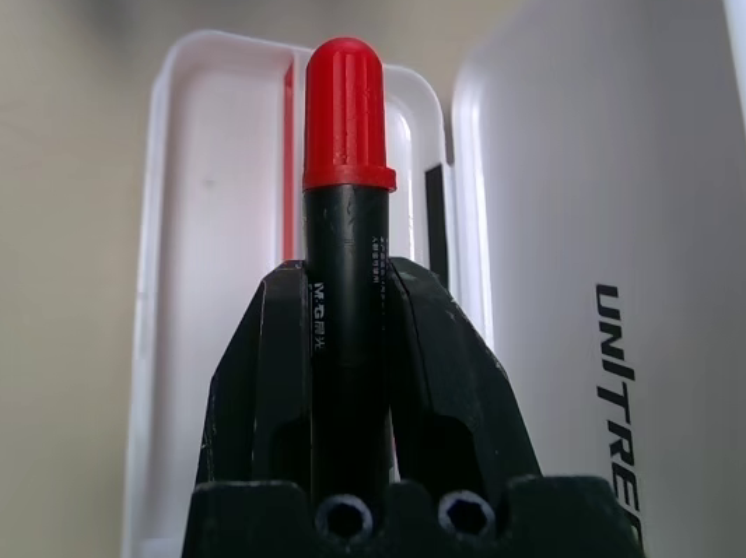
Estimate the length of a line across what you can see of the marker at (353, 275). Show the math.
Actual size ~ 1.6 cm
Endpoints: (308, 275), (385, 275)
Size in pixels = 385 - 308 = 77 px
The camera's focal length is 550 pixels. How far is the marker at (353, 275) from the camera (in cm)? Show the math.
Distance = focal length * actual size / size in pixels = 550 * 1.6 / 77 = 11.4 cm
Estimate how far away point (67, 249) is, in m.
0.152
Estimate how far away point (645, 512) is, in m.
0.096
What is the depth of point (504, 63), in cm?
14.5
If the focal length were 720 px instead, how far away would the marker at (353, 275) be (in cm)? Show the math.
Distance = focal length * actual size / size in pixels = 720 * 1.6 / 77 = 15.0 cm
